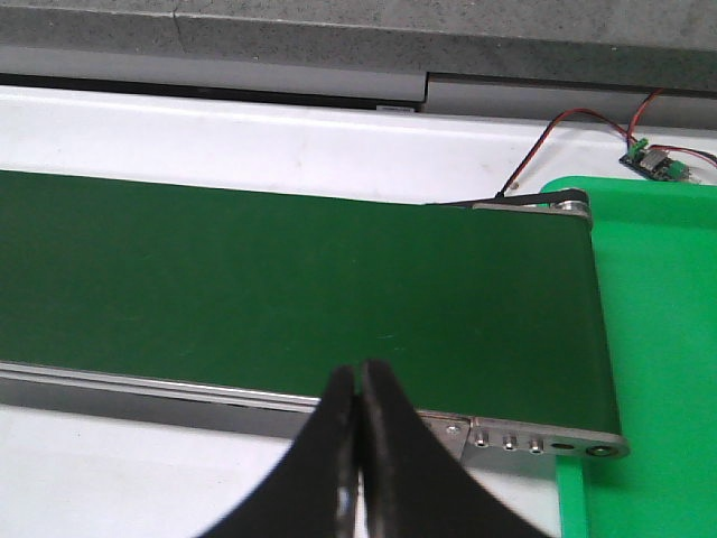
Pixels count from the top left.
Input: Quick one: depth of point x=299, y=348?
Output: 0.319 metres
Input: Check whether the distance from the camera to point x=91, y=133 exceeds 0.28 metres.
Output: yes
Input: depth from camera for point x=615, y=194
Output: 0.439 metres
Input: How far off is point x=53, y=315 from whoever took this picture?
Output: 0.334 metres
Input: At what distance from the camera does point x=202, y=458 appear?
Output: 0.346 metres
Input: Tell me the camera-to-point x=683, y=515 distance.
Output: 0.319 metres
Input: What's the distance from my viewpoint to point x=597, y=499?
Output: 0.325 metres
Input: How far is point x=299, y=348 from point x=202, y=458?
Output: 0.100 metres
